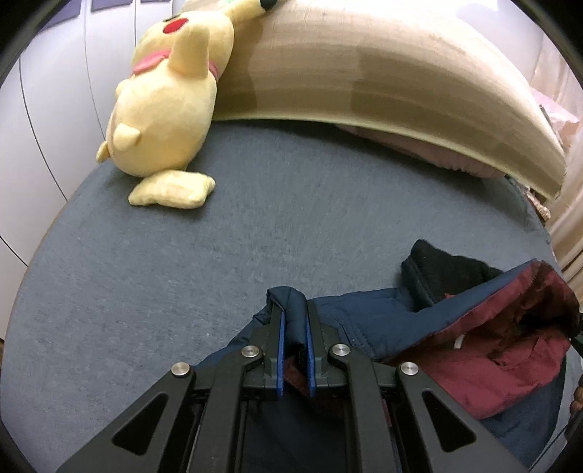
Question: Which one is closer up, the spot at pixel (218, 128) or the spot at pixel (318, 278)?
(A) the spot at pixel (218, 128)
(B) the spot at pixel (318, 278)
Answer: B

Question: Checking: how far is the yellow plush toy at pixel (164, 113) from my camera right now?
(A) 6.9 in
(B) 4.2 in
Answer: A

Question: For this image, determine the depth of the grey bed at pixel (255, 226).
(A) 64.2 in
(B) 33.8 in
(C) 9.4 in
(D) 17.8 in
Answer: C

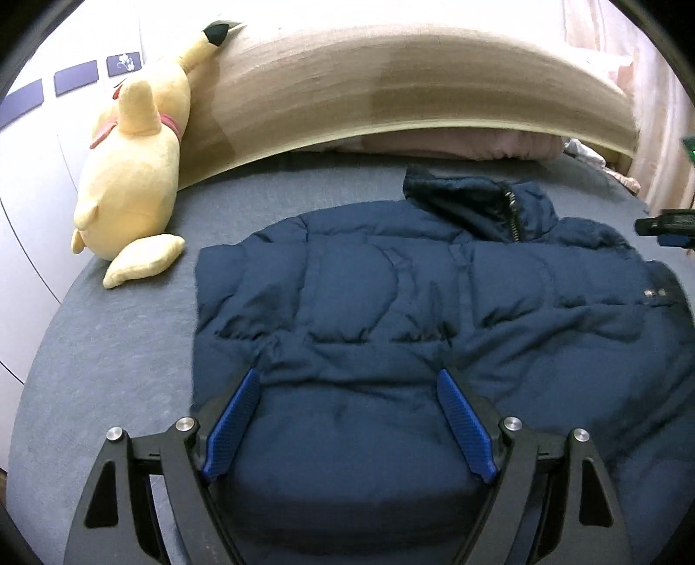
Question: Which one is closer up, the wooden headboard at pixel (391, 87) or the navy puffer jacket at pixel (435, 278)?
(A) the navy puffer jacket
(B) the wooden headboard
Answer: A

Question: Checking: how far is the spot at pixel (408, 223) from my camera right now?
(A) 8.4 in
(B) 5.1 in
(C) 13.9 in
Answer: A

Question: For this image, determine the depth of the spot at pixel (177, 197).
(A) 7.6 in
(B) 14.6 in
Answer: B

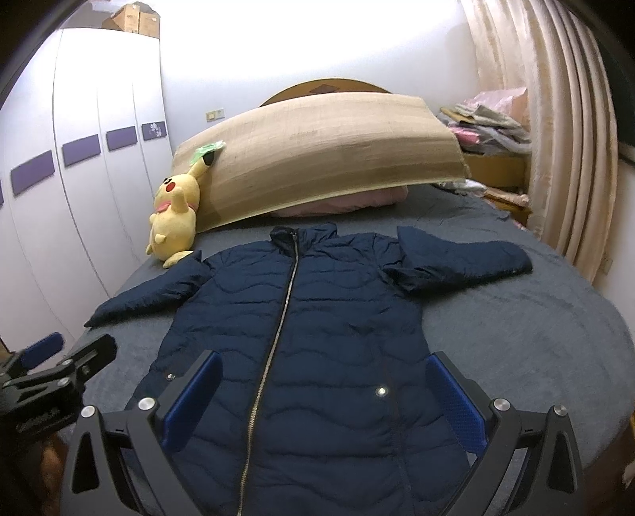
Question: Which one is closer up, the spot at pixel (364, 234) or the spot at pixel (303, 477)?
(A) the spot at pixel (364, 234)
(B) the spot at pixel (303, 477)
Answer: B

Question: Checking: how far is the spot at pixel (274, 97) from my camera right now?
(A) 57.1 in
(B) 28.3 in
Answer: A

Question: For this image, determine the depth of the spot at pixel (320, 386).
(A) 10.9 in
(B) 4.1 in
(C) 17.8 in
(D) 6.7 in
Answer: A

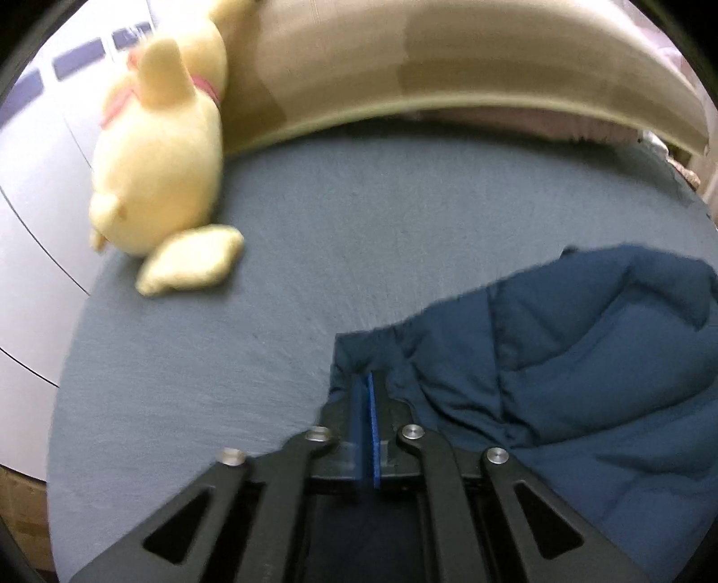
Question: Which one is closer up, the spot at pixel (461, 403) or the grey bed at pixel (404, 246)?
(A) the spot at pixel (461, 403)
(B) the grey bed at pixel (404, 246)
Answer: A

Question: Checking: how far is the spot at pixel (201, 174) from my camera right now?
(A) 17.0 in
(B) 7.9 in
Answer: B

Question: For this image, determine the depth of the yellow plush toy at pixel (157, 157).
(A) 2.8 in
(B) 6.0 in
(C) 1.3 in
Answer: B

